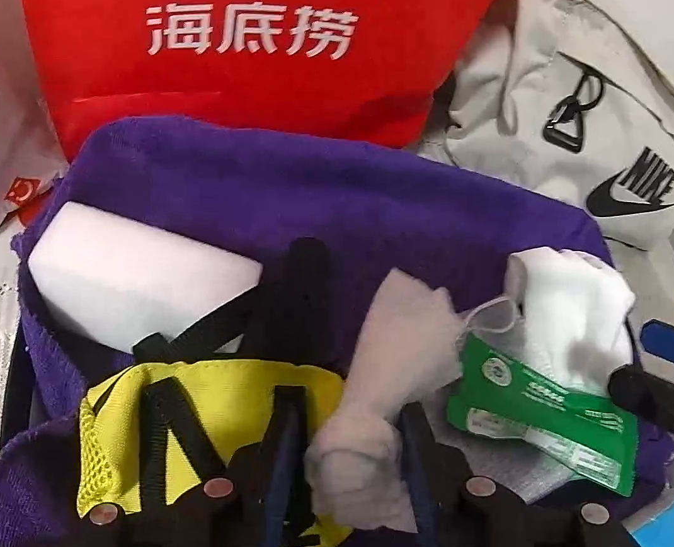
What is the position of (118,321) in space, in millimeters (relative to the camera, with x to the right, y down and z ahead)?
(-73, 14, 114)

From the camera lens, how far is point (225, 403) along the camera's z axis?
4.71 inches

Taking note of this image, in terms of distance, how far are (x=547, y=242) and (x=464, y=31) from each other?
15.3cm

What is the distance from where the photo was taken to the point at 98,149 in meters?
0.165

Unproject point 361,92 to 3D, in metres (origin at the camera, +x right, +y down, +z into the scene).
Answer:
(0.013, -0.100, 0.196)

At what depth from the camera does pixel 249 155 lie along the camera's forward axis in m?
0.193

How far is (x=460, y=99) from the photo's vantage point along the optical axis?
0.793 ft

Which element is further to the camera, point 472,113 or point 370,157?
point 472,113

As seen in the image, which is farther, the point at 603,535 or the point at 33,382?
the point at 33,382

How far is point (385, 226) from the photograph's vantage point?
8.64 inches

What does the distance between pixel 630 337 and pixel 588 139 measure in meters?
0.138

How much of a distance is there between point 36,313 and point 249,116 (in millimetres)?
145

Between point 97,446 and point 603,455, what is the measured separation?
22.9 centimetres

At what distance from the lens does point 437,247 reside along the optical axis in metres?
0.223

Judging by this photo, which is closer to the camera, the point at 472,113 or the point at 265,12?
the point at 265,12

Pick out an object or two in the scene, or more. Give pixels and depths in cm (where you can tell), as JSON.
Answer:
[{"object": "yellow mesh pouch", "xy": [204, 401]}, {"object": "green packet", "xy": [544, 420], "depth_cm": 16.2}, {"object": "red paper bag", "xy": [279, 5], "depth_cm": 14.4}, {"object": "crumpled white cloth", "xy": [569, 307], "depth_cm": 18.2}, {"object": "purple towel", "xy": [292, 194], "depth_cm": 20.9}, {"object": "white foam block", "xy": [135, 288], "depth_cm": 11.0}]

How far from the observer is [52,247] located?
103 mm

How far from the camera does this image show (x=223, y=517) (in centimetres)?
6.6
